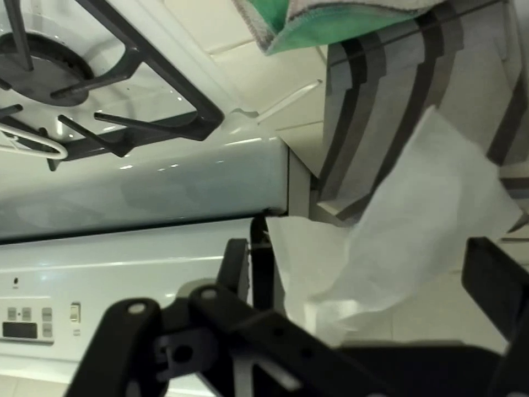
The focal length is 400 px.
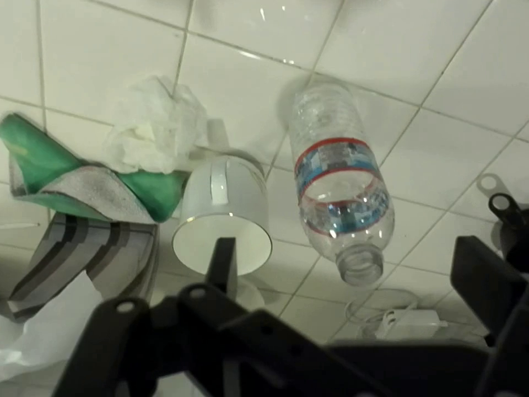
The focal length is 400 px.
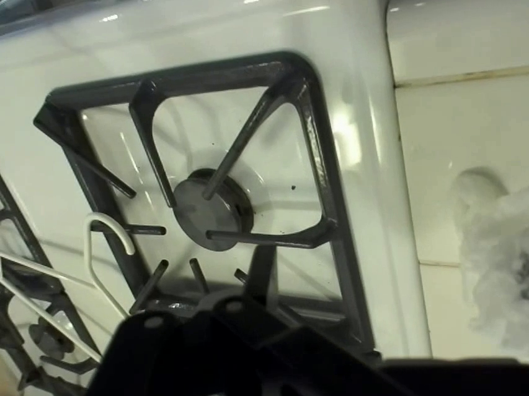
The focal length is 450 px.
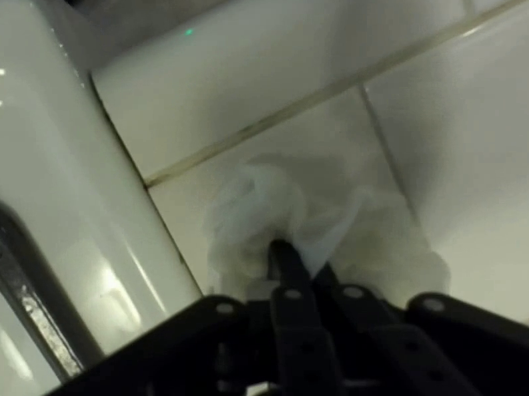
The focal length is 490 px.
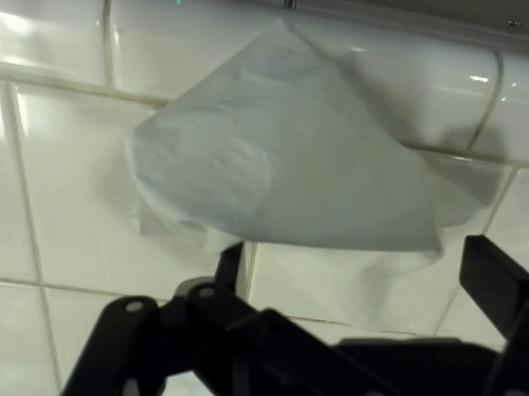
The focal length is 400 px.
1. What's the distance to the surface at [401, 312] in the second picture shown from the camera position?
around 60.9 cm
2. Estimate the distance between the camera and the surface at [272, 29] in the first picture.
around 26.6 cm
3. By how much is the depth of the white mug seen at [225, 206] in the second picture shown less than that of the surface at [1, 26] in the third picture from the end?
9.0 cm
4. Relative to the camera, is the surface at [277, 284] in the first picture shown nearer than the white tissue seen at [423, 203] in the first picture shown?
no
